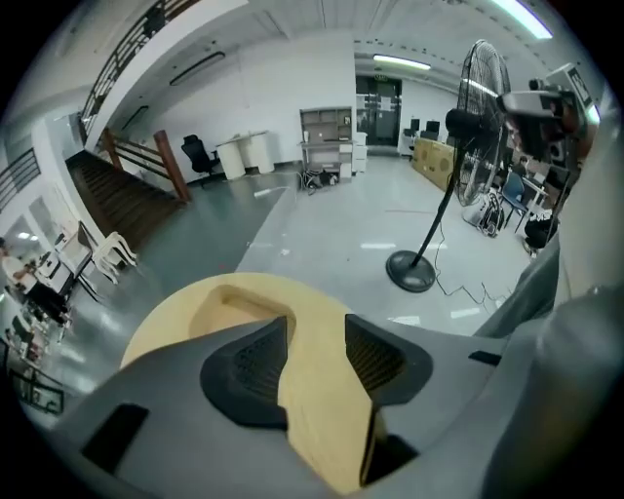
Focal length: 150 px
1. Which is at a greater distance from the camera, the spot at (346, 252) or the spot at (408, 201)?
The spot at (408, 201).
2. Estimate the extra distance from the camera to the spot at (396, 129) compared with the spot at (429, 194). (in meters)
About 1.75 metres.
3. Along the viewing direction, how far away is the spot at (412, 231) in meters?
About 1.46 metres.
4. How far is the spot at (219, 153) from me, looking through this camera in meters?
About 2.24 metres.
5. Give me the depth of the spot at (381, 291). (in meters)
About 1.00 metres.
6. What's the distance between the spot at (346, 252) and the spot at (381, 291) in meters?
About 0.47 metres.
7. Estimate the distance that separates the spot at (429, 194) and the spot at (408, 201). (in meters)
About 0.66 metres.
